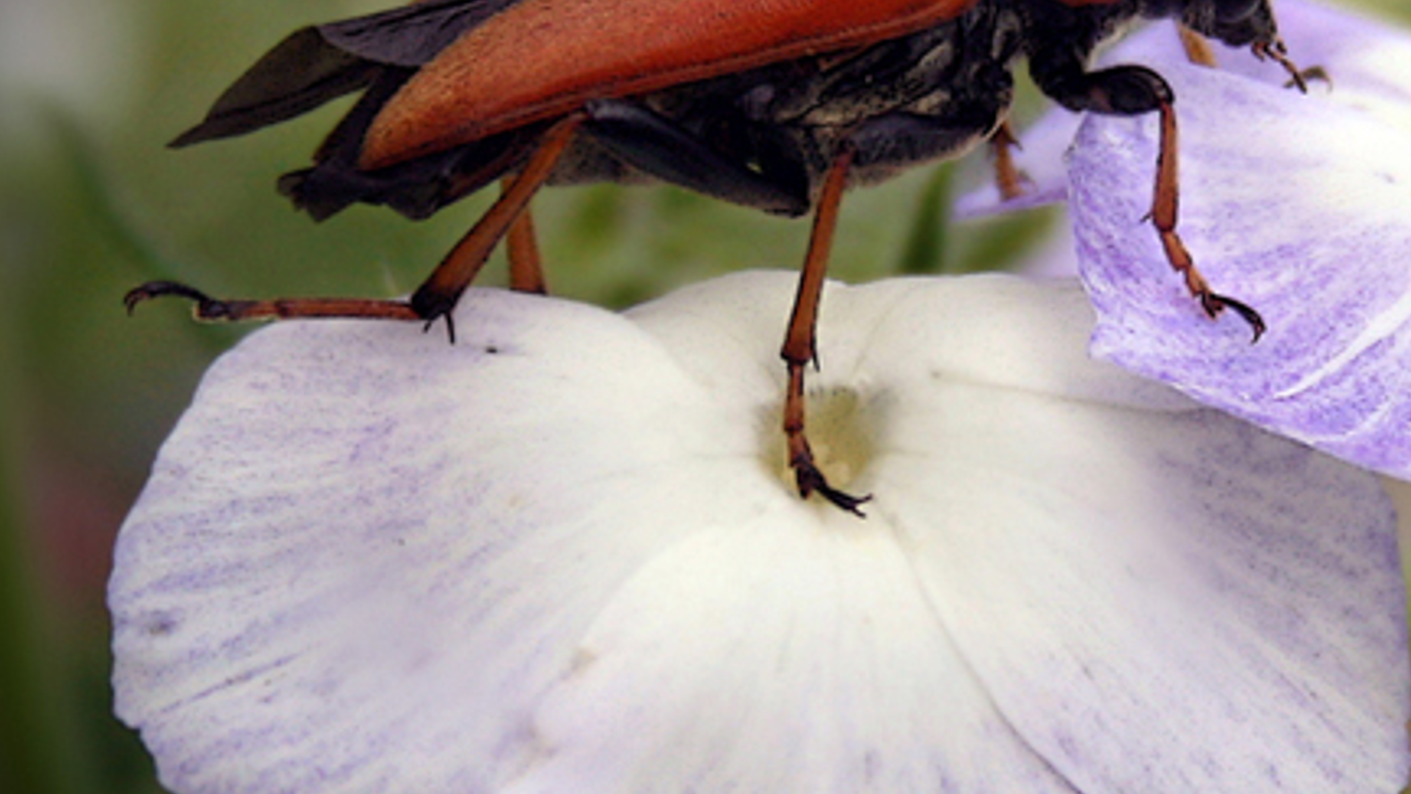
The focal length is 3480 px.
- I'd like the distance from the camera to the pale lavender flower @ (769, 668).
- It's roughly 5.2 centimetres from the lens.
- Tell me the distance from the viewpoint to the spot at pixel (801, 697).
- Roughly 5.2 centimetres from the viewpoint.
- How far is the spot at pixel (387, 367) to the pale lavender flower @ (769, 668)?
- Close to 0.8 centimetres.
- What depth would a depth sensor at the camera report for the beetle @ (808, 50)?
- That's 5.9 centimetres.
